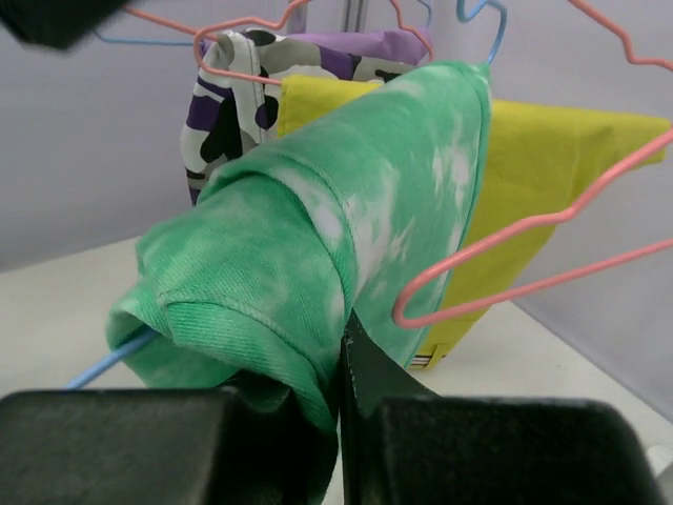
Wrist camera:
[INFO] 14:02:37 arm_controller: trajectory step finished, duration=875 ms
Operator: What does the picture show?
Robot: A dark gripper grasps a green and white mottled garment, with a yellow garment, a patterned one and pink and blue wire hangers around it.
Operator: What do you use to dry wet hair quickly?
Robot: A hair dryer
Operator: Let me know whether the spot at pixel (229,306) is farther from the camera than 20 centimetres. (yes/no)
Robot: no
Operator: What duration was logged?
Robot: The logged duration was 875 ms.
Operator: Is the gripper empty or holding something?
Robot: Holding fabric
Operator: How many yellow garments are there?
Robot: There is one yellow garment.
